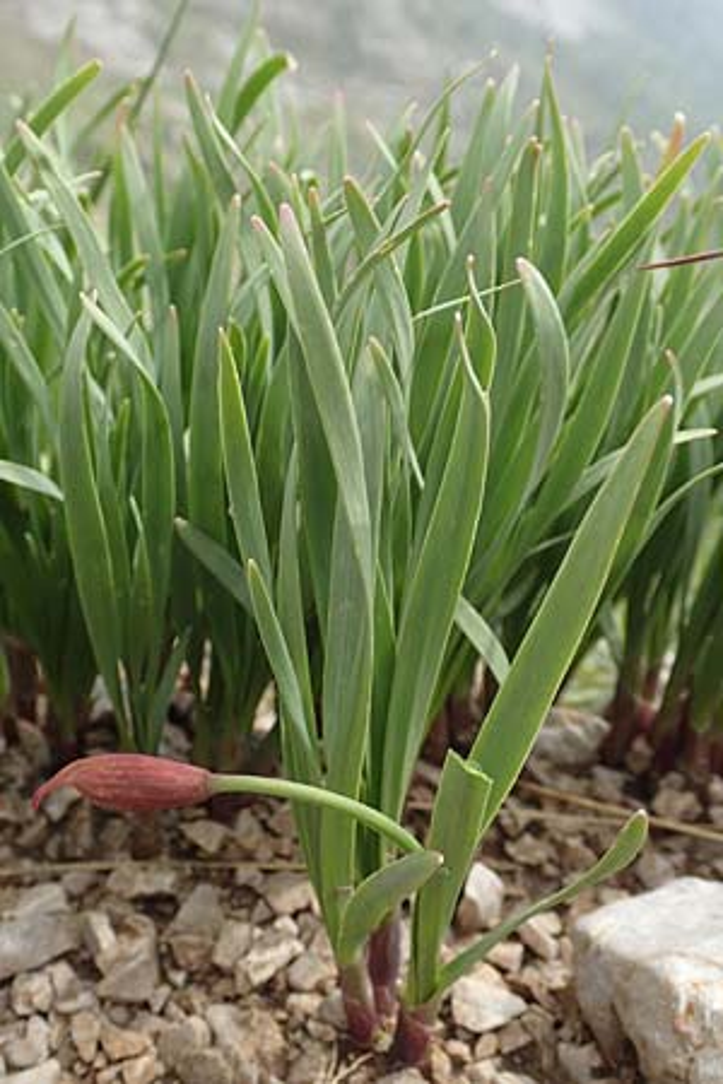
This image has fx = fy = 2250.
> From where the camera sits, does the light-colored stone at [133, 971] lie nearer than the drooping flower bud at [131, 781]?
No.
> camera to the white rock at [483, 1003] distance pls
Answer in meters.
Its depth is about 0.505 meters.
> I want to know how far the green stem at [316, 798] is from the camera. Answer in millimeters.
Estimated at 411 millimeters.
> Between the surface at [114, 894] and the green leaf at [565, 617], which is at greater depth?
The farther one is the surface at [114, 894].
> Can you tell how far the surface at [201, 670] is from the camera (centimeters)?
54.7 centimeters, roughly.
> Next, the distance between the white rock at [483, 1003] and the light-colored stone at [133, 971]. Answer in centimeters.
It comes to 7.9 centimeters.
